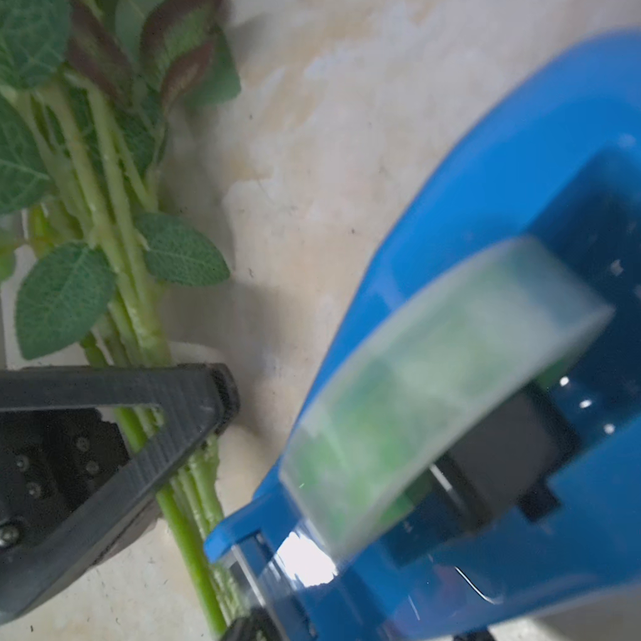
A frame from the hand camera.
- From the tips of the fingers, how far forward along the approach axis is the stems near (x=115, y=243)? A rough figure will do.
- 6 centimetres
- So if I just push forward from here, do I pass within 4.2 centimetres of the stems near (x=115, y=243)? True or false?
- false
